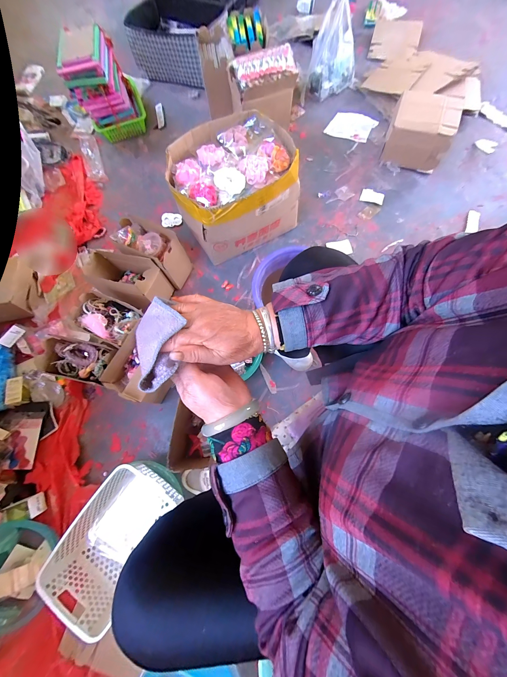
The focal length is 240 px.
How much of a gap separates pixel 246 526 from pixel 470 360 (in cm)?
24.7

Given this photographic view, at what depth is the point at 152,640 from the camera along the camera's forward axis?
0.258m

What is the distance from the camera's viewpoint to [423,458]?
170 millimetres

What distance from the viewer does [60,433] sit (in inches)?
29.44

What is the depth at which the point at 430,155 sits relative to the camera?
0.962 meters

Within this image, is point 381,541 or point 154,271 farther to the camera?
point 154,271

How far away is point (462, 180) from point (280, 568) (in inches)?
57.38

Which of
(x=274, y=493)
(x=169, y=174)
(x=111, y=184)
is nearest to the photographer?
(x=274, y=493)

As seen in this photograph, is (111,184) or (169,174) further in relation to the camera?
(111,184)

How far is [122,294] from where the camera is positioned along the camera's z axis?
0.805 metres

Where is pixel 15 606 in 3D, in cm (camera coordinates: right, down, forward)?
(-60.5, 68.0, 61.6)

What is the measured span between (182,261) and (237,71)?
2.535 feet

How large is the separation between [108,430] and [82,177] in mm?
1116

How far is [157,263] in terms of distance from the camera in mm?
752

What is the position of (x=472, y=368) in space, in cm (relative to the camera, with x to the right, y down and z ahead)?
(15.3, 2.1, 17.0)

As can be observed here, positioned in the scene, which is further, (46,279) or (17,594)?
(46,279)

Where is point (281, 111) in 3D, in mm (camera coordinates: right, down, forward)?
(128, -1024, 1097)

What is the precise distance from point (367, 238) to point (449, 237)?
0.774 metres

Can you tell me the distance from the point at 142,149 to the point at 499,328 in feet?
4.966

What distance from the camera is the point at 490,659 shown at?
0.345 ft

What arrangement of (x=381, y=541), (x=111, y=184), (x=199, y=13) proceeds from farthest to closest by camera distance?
(x=199, y=13)
(x=111, y=184)
(x=381, y=541)

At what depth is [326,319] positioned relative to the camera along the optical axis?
0.966 ft

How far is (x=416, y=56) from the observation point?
123.4cm
